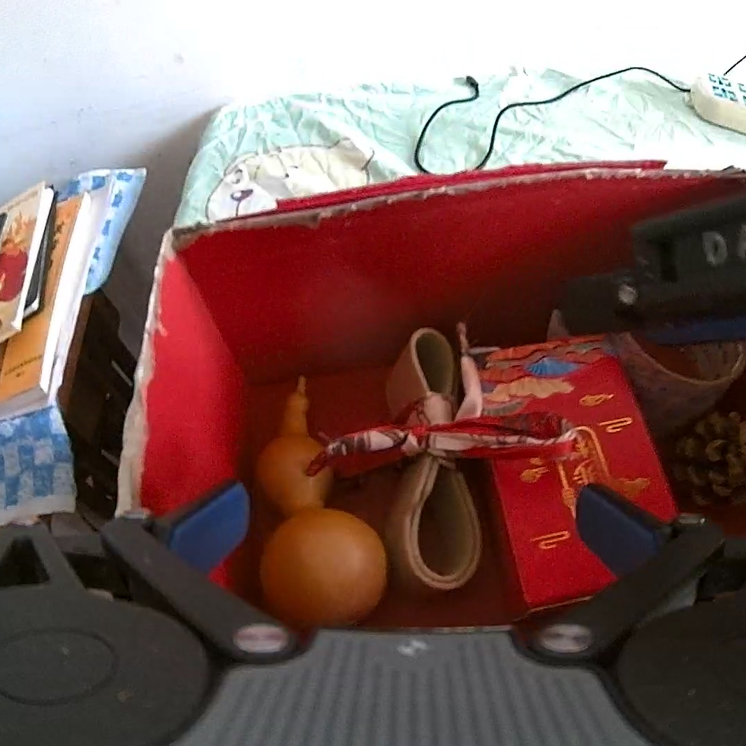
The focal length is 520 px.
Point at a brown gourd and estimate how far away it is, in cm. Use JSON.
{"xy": [286, 483], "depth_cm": 24.0}
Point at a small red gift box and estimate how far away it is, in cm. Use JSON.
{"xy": [573, 376], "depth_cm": 25.8}
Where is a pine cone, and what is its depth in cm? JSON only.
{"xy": [716, 462], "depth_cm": 23.8}
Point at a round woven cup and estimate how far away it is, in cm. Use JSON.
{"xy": [673, 392], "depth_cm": 24.6}
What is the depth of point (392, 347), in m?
0.30
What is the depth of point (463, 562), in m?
0.22
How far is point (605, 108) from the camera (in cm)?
50.7
